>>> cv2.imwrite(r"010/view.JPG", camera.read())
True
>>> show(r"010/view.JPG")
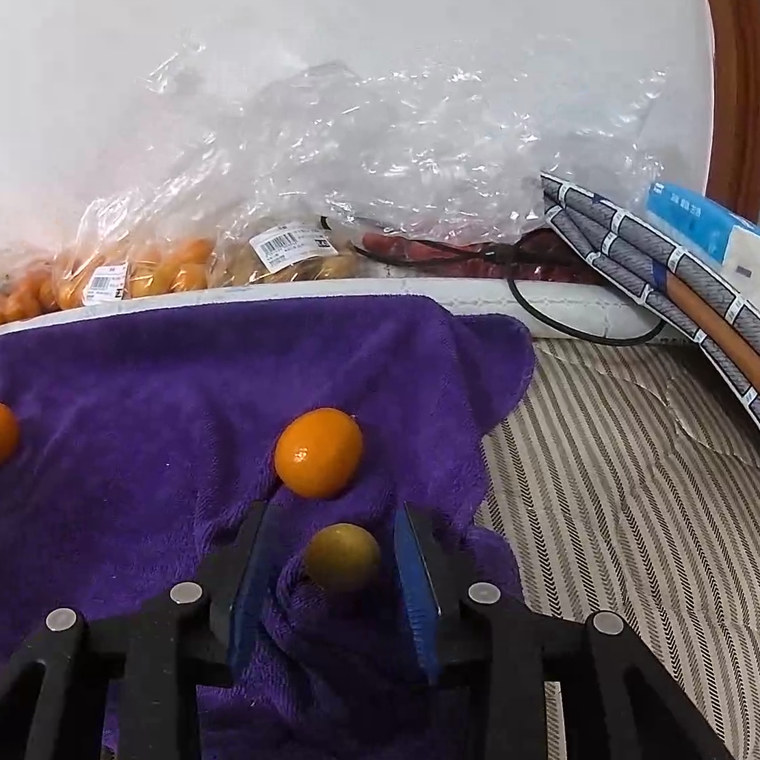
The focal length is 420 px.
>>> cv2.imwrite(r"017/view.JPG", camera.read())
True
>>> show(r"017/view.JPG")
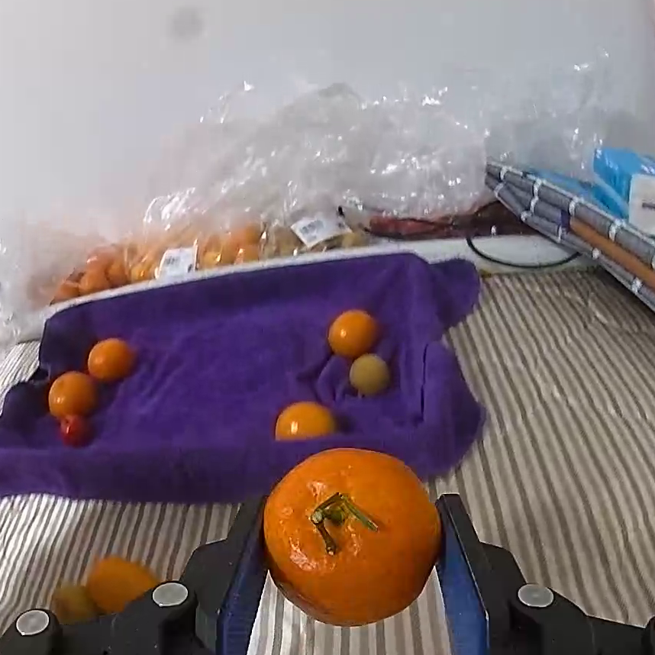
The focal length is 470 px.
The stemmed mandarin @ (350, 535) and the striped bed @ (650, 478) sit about 0.208 metres from each other.
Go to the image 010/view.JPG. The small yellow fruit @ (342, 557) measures 0.025 metres across.
